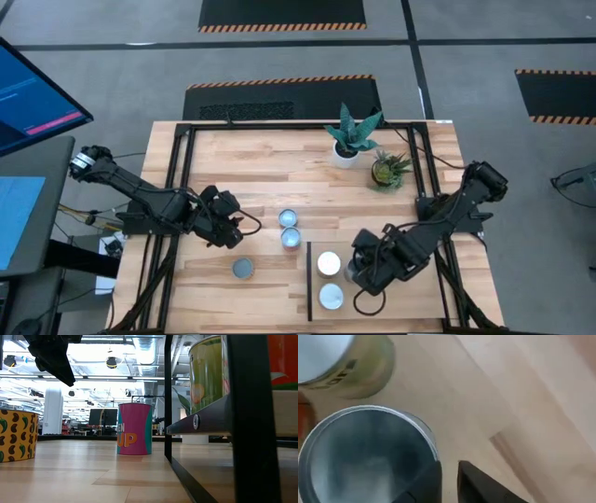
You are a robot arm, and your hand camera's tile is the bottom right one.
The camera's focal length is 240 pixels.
In this image, the depth of point (590, 451) is roughly 0.262 m.
Between point (450, 477) and point (544, 441), the nearer to the camera turns out to be point (450, 477).
Measured point to point, point (507, 439) and point (567, 379) are 0.086 m apart.
With point (479, 433) set to zero depth, point (567, 379) sits at 0.047 m.
Point (465, 361) appears at a camera distance of 0.253 m.
